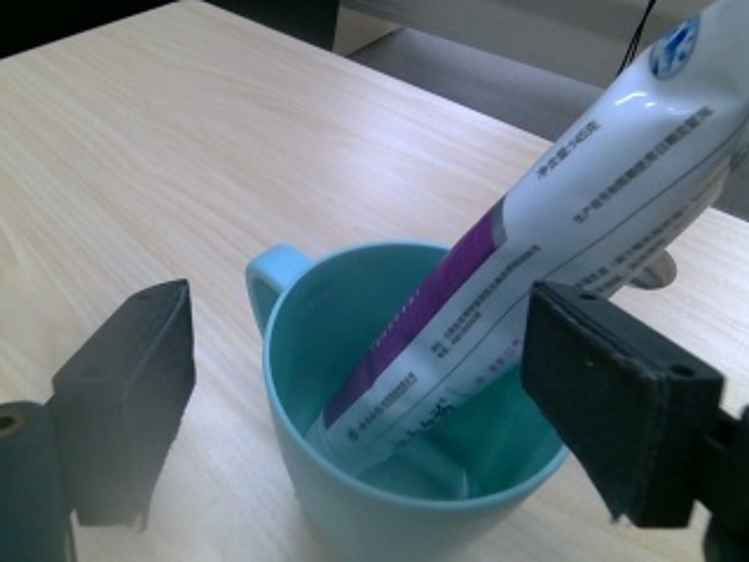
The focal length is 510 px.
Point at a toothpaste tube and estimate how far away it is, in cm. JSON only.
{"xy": [626, 181], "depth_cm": 11.0}
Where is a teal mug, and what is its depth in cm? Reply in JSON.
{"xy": [410, 511], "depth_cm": 11.5}
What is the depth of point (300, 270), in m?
0.177
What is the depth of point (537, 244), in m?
0.125
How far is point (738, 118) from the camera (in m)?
0.099
